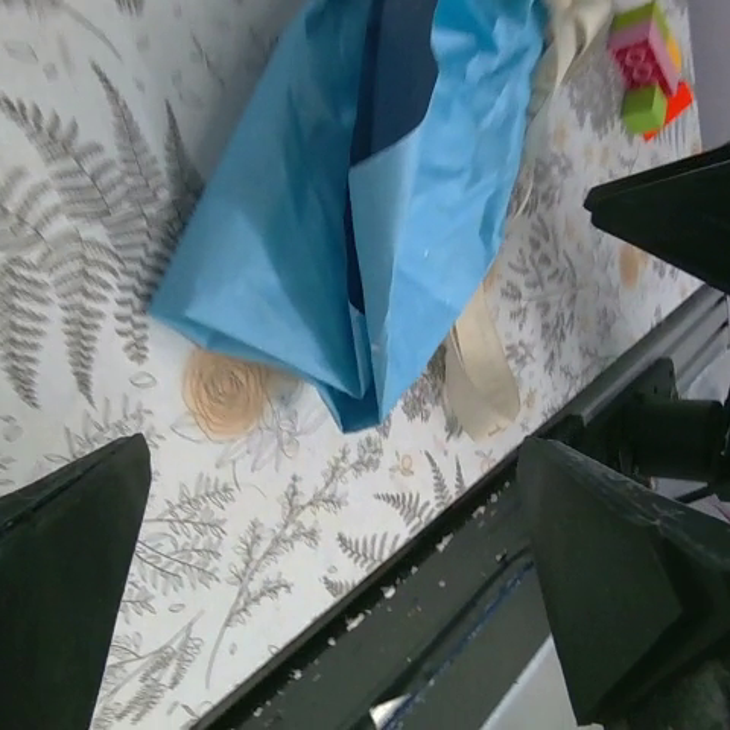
Operator: To grab the cream ribbon at column 481, row 388, should the gripper head left or right in the camera's view?
Robot: Right
Operator: If the image were cropped to keep only x >= width / 2, would the cream ribbon at column 481, row 388 be cut out?
Robot: No
